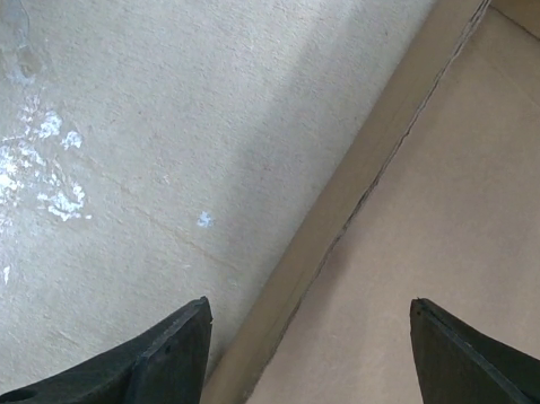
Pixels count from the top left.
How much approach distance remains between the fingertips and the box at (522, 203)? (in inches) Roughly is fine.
2 in
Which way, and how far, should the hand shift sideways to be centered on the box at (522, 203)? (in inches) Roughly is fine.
3 in to the right
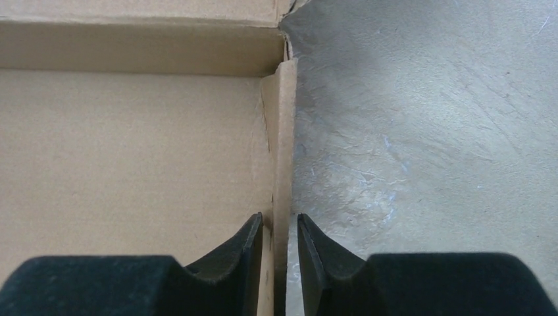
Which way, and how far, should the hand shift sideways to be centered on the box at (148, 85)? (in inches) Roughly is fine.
3 in to the left
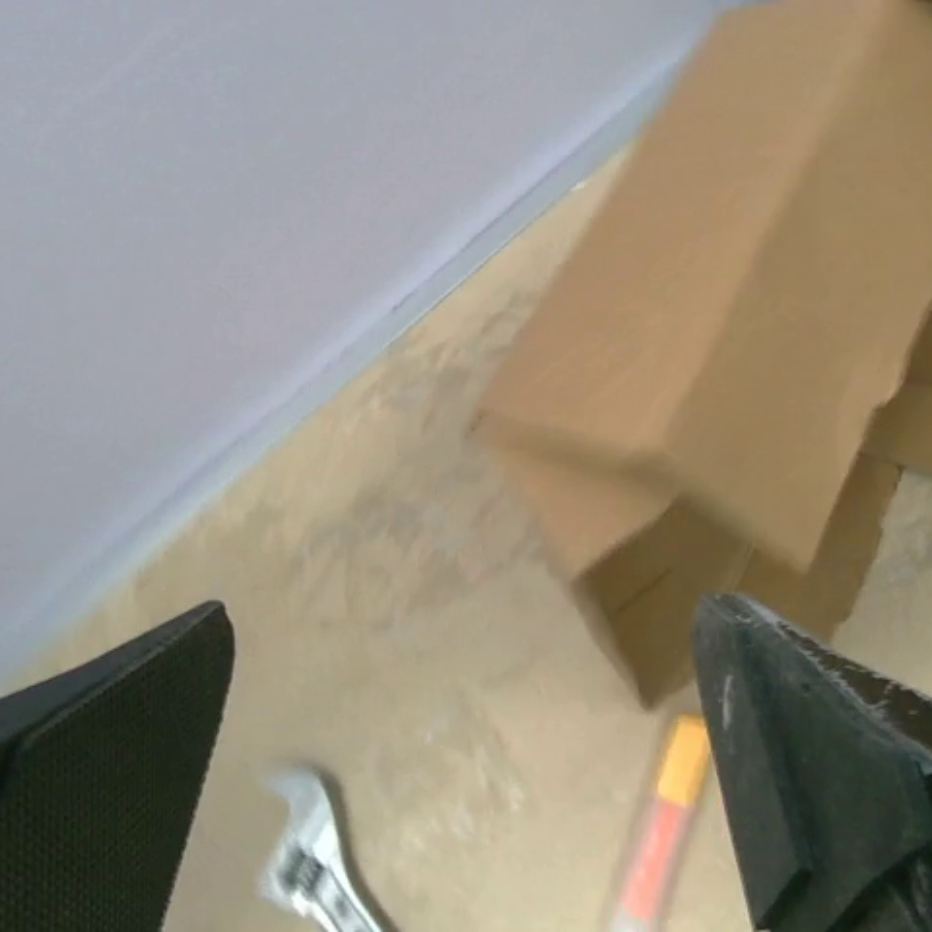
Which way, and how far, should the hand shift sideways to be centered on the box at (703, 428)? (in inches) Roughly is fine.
2 in to the right
